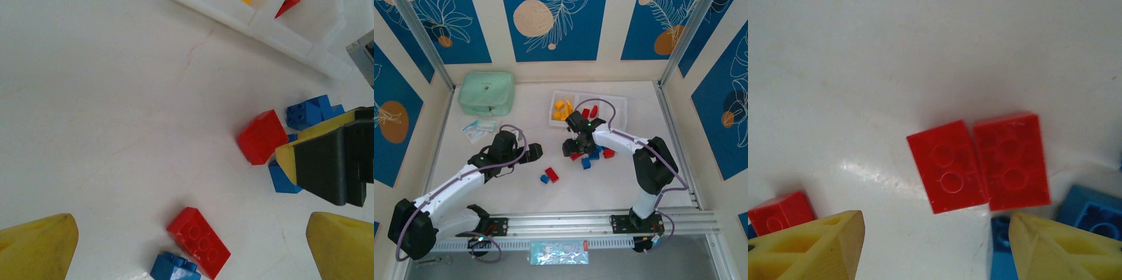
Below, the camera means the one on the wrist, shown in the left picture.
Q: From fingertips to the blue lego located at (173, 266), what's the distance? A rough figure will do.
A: 12 centimetres
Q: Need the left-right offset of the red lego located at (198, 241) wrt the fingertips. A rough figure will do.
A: 1 centimetre right
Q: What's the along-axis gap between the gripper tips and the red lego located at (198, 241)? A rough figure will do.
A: 8 centimetres
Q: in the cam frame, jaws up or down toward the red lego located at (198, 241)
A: down
